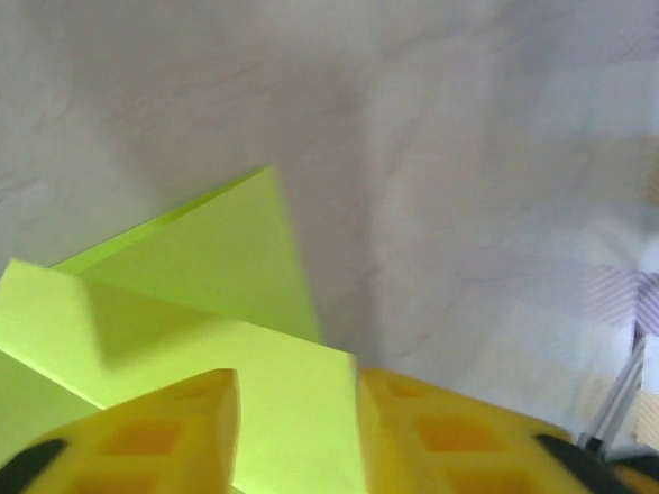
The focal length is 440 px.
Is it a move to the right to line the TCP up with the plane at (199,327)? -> No.
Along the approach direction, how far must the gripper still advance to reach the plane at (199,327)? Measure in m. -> 0.020 m.
